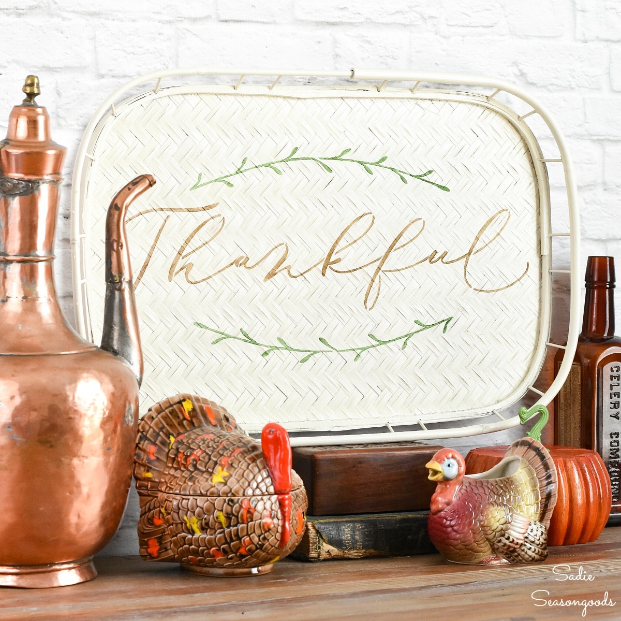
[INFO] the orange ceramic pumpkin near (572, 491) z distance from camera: 1103 mm
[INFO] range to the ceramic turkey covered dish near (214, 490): 968 mm
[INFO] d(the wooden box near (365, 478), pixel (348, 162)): 297 mm
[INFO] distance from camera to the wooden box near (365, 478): 1073 mm
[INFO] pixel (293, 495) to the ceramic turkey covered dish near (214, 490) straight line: 64 mm
